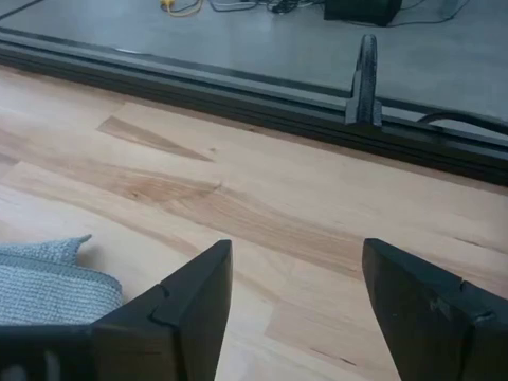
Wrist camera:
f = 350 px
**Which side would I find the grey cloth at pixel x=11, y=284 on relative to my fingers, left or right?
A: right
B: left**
B

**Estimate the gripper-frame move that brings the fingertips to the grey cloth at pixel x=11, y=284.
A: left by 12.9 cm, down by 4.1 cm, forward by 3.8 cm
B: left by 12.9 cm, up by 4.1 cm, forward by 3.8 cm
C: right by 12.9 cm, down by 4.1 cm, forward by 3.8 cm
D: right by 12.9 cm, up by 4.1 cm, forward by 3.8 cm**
A

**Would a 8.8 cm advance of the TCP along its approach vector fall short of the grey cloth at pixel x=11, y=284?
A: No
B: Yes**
A

